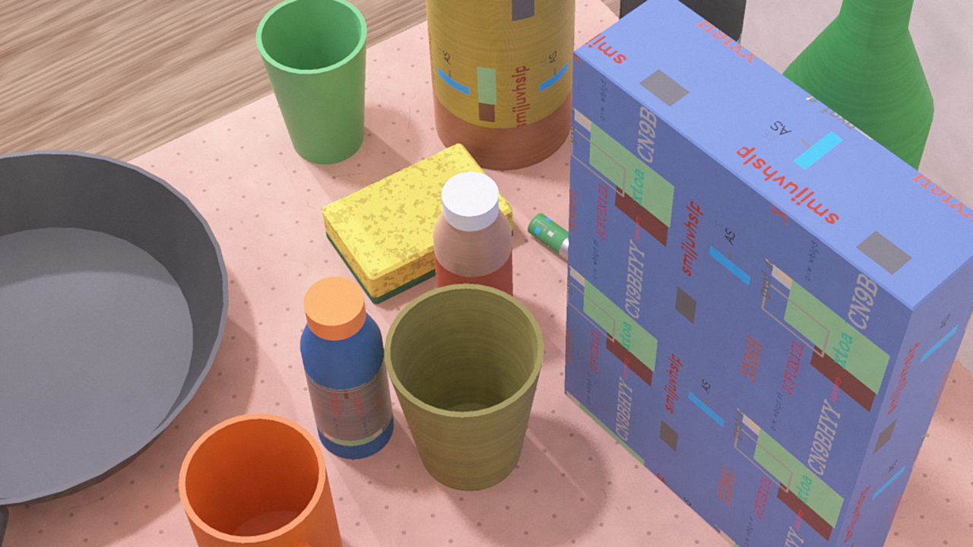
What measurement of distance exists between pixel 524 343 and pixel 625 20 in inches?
8.16

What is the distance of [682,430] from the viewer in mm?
815

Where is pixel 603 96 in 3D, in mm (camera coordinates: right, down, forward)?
(50, -76, 686)

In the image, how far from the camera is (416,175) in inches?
38.09

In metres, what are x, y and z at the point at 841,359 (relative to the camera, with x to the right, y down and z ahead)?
(0.146, 0.035, 0.660)

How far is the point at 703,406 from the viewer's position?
78.1 centimetres

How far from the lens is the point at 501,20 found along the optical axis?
898 mm

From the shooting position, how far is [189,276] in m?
0.942

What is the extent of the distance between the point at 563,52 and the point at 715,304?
0.918 ft

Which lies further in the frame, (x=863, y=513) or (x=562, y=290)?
(x=562, y=290)

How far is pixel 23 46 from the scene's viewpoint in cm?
232.9

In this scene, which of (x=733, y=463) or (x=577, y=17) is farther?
(x=577, y=17)

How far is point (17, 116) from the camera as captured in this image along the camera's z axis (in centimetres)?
224.9

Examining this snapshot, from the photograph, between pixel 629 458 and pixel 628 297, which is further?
pixel 629 458

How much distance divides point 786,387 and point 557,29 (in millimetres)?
303

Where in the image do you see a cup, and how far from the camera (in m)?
(466, 373), 0.881 m

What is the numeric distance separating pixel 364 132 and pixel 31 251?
0.715 feet

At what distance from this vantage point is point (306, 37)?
0.988 meters
